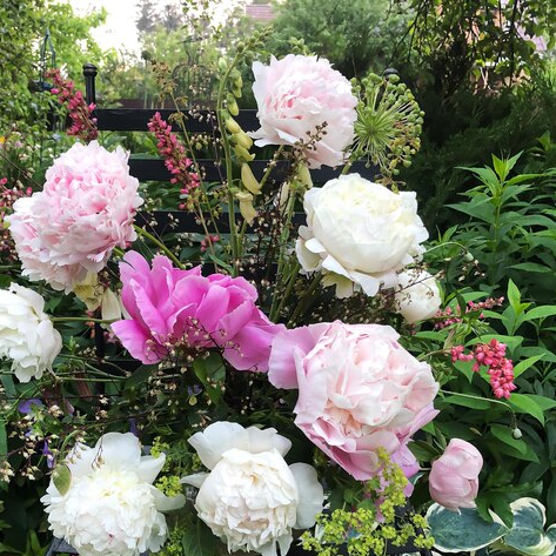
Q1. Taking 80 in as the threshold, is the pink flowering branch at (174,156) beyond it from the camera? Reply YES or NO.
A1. NO.

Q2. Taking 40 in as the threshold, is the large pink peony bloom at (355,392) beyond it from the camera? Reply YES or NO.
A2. NO.

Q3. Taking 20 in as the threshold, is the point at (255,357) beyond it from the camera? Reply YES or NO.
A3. YES.

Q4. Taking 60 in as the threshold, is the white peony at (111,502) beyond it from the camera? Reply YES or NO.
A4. NO.

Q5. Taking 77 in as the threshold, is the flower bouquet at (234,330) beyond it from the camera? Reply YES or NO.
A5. NO.

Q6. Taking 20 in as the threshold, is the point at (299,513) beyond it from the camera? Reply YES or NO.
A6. YES.

